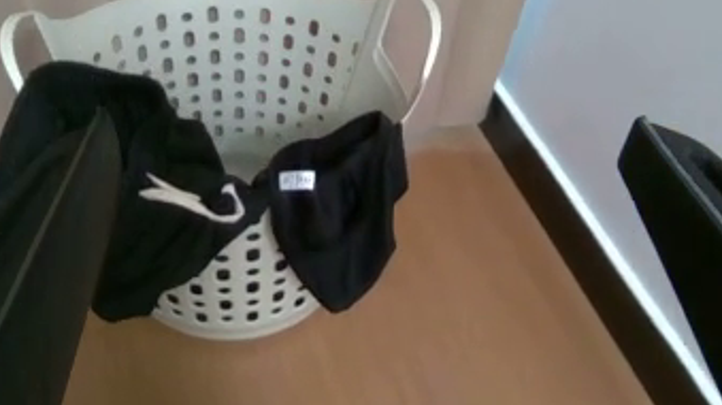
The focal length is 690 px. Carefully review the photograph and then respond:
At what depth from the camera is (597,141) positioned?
38.61 inches

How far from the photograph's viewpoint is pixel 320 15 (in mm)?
915

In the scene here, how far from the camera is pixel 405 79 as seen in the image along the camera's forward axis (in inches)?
34.75

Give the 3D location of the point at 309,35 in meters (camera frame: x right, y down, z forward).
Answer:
(-0.070, -0.228, 0.937)

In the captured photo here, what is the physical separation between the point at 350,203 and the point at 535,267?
0.48m

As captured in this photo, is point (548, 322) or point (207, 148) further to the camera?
point (548, 322)

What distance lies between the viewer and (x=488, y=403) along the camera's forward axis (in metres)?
0.92

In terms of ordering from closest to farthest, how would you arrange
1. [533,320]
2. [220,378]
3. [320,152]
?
[320,152] < [220,378] < [533,320]

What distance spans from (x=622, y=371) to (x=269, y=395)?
1.578ft

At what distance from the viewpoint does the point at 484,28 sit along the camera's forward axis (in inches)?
41.66

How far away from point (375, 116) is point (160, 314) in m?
0.39

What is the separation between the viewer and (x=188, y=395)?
0.87m

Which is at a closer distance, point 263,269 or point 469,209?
point 263,269

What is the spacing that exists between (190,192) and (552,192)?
65.9 cm

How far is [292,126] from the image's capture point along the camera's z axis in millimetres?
1043

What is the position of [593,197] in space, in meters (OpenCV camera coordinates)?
(0.332, -0.008, 1.014)

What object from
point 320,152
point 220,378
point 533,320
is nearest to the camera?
point 320,152

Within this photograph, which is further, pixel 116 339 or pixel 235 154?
pixel 235 154

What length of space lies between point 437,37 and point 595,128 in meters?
0.35

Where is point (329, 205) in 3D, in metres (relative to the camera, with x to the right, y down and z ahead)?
(-0.031, 0.003, 0.676)

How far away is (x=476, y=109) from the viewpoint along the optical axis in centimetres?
118.9

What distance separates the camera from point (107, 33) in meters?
0.84

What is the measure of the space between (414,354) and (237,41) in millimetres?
493
